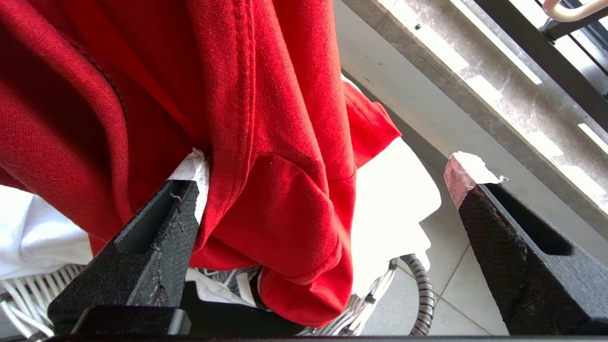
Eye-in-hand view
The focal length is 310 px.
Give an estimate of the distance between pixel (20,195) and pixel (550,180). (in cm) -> ~67.0 cm
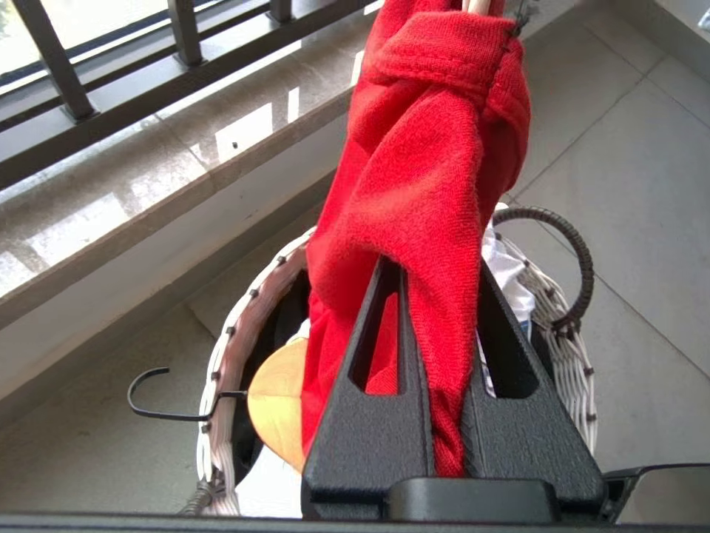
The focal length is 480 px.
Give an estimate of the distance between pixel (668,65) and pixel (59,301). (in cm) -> ~149.9 cm
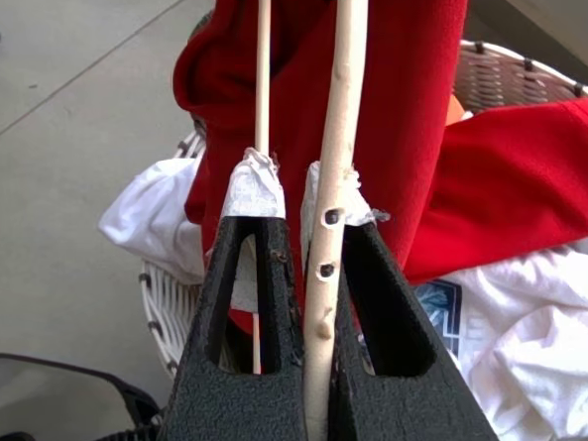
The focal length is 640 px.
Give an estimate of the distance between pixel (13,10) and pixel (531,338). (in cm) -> ~111.3 cm
